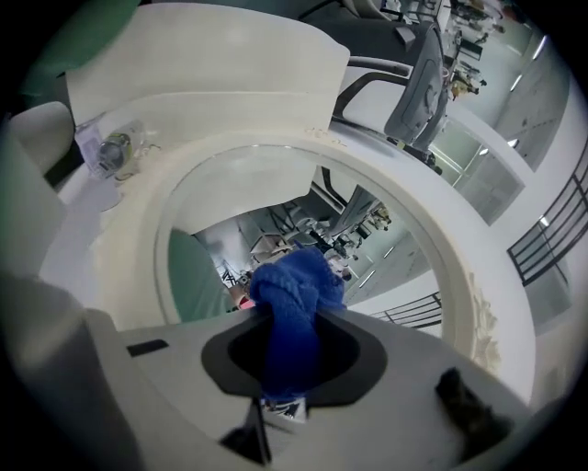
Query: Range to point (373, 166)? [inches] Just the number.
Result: 12.3
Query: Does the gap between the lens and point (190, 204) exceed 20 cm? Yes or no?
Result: Yes
